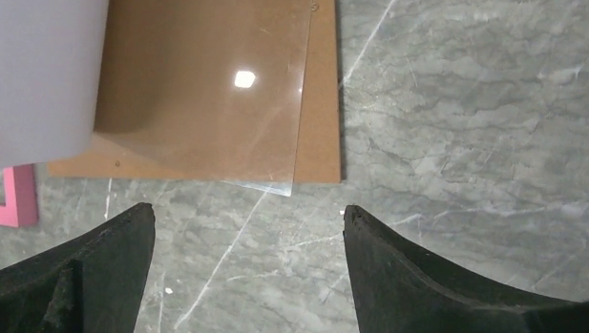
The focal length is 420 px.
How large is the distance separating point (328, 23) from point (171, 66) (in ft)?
0.419

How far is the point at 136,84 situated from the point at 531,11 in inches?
10.67

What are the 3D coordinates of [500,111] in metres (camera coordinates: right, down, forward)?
(0.106, -0.029, 0.222)

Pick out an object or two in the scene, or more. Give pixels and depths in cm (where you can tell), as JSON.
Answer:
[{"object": "clear sheet", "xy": [271, 177]}, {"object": "board", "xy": [204, 50], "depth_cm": 29.4}]

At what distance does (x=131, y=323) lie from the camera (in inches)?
4.68

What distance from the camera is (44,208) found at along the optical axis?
40.8cm

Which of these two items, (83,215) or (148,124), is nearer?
(148,124)

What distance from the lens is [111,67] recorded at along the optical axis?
336 millimetres

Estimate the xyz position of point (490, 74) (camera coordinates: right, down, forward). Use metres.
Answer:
(0.101, -0.048, 0.222)

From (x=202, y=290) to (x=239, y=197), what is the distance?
86mm

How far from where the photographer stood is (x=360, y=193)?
25.9 cm

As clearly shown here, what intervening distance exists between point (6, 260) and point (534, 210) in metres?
0.518

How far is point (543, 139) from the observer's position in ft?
0.704

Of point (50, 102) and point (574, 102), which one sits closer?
point (574, 102)

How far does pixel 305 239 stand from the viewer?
0.279 m

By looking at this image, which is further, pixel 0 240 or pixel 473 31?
pixel 0 240

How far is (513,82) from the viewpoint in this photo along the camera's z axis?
21.8 centimetres

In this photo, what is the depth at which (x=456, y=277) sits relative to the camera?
8.5cm
